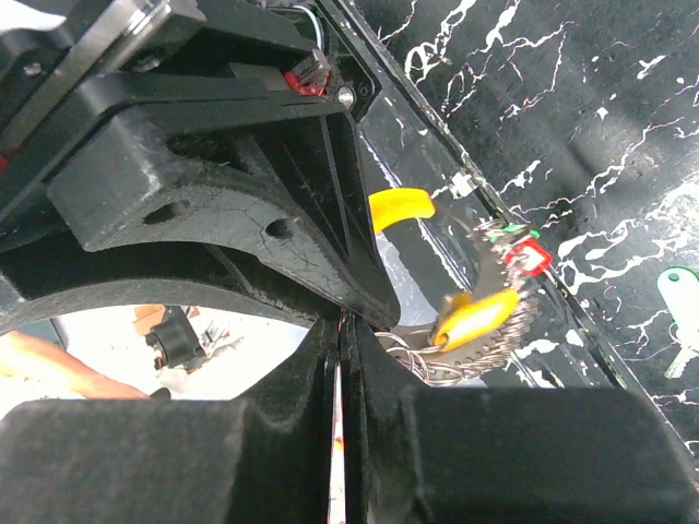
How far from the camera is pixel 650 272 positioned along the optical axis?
293 mm

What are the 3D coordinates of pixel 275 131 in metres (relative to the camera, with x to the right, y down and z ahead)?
(-0.019, -0.034, 0.109)

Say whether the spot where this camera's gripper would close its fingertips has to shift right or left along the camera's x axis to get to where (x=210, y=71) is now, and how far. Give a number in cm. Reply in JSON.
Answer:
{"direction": "left", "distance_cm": 2.4}

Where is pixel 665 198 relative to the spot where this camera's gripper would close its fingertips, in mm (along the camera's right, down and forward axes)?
(211, -60, 123)

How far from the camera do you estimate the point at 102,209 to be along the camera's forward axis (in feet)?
0.212

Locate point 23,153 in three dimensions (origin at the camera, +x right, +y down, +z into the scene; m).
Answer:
(-0.049, -0.017, 0.064)

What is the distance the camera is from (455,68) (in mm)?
344

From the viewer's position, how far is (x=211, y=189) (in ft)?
0.233

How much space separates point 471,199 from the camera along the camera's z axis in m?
0.380

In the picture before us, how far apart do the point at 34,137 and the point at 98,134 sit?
11mm

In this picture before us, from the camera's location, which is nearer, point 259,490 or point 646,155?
point 259,490

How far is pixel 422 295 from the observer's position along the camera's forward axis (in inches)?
18.05

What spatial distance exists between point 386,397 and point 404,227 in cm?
37.4

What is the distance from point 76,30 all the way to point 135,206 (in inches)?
1.06

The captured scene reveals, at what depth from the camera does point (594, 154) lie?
0.293 meters

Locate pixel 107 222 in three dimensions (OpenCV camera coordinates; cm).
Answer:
(-3.7, -0.7, 6.5)

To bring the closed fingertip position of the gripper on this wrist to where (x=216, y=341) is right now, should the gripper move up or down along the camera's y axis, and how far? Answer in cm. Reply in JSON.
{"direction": "down", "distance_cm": 14.7}

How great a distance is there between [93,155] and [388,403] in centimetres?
6.0

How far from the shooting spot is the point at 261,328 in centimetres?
78.3

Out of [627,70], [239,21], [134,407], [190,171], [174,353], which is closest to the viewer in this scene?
[134,407]

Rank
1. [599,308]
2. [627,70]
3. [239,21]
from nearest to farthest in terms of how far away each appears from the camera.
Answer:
[239,21], [627,70], [599,308]

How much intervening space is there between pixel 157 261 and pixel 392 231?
0.365 m

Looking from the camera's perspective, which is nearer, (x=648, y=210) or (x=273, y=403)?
(x=273, y=403)

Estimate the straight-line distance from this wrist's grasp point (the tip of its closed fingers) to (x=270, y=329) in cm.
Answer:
63.0

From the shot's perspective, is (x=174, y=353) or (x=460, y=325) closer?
(x=460, y=325)

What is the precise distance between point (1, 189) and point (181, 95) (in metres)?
0.032

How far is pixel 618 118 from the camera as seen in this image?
0.276 m
